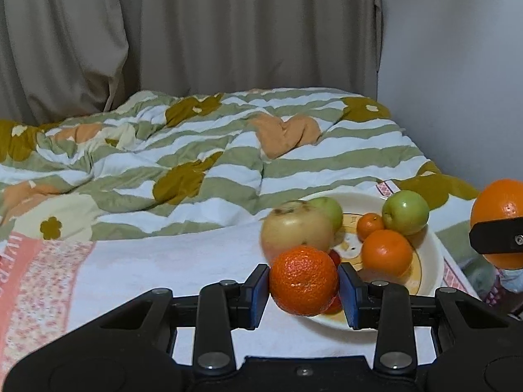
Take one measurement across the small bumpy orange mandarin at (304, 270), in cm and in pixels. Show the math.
Physical size ≈ 3.4 cm
Endpoints: (304, 245), (304, 316)
Size in pixels = 316 − 245 = 71 px
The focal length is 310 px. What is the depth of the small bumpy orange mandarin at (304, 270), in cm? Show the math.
Distance from the camera = focal length × physical size ÷ size in pixels = 310 × 3.4 ÷ 71 = 14.8 cm
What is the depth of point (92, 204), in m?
0.645
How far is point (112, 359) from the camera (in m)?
0.054
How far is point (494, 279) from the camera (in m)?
0.651
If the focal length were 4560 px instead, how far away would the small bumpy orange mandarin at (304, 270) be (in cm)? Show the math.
Distance from the camera = focal length × physical size ÷ size in pixels = 4560 × 3.4 ÷ 71 = 218.4 cm
